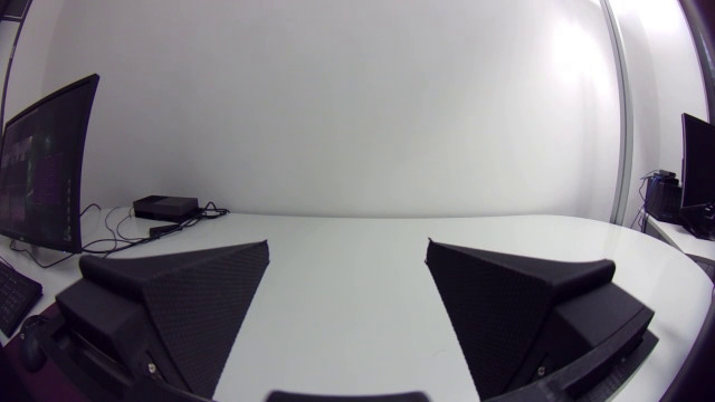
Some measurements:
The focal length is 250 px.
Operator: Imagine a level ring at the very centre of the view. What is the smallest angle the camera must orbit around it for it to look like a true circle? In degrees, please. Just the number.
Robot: 76
